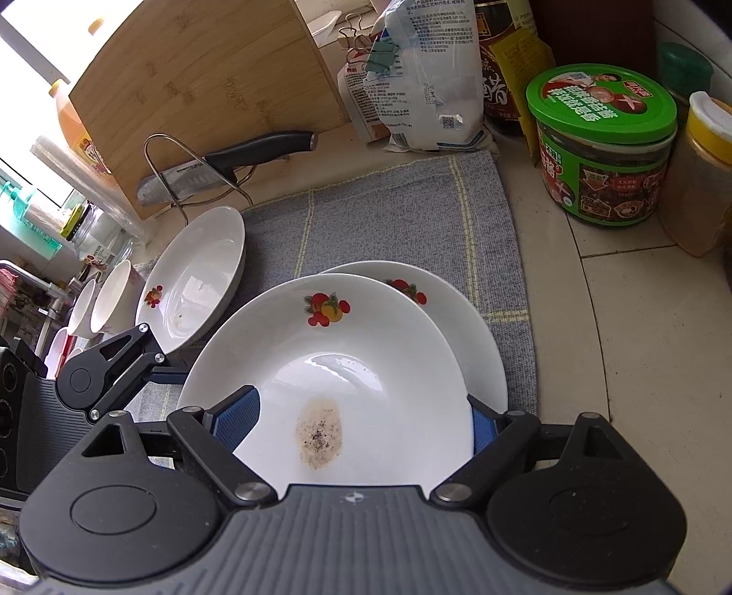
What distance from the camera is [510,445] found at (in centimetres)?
7.4

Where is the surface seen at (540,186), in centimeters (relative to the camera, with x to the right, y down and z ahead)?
(14.2, -9.6, 22.0)

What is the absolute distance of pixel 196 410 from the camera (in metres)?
0.096

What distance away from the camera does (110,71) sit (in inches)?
10.21

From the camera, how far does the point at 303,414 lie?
0.173 meters

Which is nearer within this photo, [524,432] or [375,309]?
[524,432]

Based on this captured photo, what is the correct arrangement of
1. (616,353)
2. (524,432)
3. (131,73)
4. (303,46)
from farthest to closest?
(131,73)
(303,46)
(616,353)
(524,432)

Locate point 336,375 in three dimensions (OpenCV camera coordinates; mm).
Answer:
(-9, 33, 174)

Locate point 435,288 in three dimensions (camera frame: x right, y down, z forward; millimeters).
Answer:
(43, -13, 179)

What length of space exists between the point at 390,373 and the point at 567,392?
0.100 m

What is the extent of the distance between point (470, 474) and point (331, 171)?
13.44 inches

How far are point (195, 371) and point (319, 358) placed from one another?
76mm

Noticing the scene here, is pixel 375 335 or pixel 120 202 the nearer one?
pixel 375 335

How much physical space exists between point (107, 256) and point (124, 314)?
26.0 cm

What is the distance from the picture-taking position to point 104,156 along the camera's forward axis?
1.178ft

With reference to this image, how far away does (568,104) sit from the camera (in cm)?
14.2

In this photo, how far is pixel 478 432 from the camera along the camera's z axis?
108 mm

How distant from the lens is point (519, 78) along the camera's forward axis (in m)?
0.175

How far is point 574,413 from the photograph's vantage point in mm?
150

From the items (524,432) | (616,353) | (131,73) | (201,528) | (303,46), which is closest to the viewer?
(201,528)

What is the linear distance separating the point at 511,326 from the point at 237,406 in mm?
154

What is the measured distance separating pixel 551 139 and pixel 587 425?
6.70 inches

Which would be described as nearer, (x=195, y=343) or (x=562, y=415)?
(x=562, y=415)
